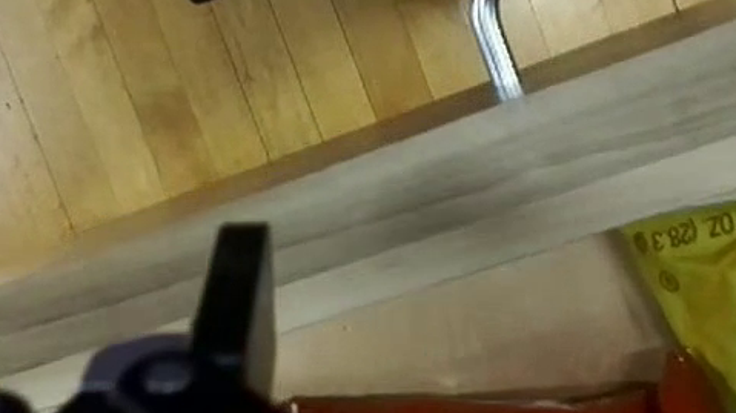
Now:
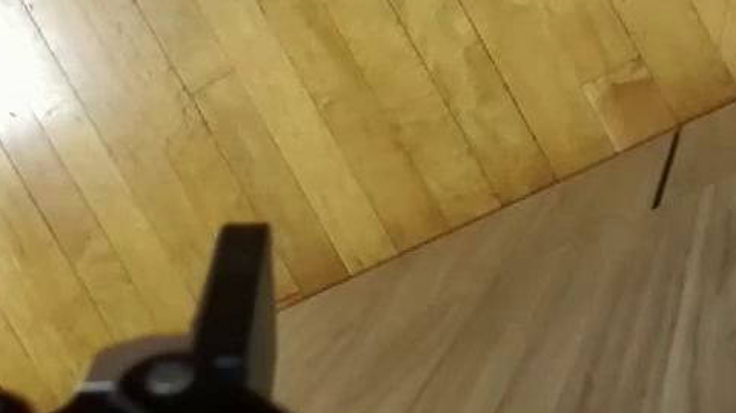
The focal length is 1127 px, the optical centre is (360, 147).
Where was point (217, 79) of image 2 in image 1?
[104, 224]
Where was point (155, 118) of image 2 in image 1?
[38, 251]
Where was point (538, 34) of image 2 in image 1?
hidden
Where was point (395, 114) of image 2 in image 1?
hidden
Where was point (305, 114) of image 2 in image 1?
hidden
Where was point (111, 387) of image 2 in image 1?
on the gripper
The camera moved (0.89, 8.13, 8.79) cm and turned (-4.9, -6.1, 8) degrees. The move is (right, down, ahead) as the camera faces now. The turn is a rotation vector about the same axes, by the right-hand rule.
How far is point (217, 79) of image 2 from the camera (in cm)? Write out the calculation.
Same point in image 1: (104, 224)
Lens distortion: small
Corrected for the turn = (104, 224) rotated by (4.9, 6.1, -8) degrees = (234, 153)
Disparity in y = 153 - 79 = 74 px
Pixels from centre = 153 - 147 = 6 px
Depth = (focal length * move down - pixels from centre * move ahead) / disparity = (1127 * 8.13 - 6 * 8.79) / 74 = (9162.51 - 52.74) / 74 = 9109.77 / 74 = 123.1 cm
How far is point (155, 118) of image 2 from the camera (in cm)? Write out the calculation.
Same point in image 1: (38, 251)
Lens distortion: small
Corrected for the turn = (38, 251) rotated by (4.9, 6.1, -8) degrees = (176, 187)
Disparity in y = 187 - 118 = 69 px
Pixels from centre = 187 - 147 = 40 px
Depth = (focal length * move down - pixels from centre * move ahead) / disparity = (1127 * 8.13 - 40 * 8.79) / 69 = (9162.51 - 351.6) / 69 = 8810.91 / 69 = 127.7 cm
